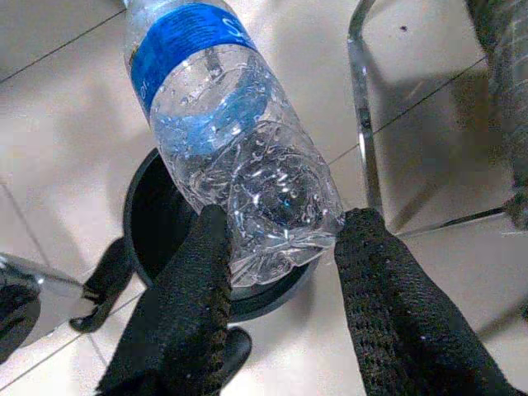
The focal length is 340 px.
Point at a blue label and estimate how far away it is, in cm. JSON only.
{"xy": [195, 28], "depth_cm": 13.8}
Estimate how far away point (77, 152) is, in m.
0.649
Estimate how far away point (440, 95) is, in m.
0.676
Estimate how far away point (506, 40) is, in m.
0.272
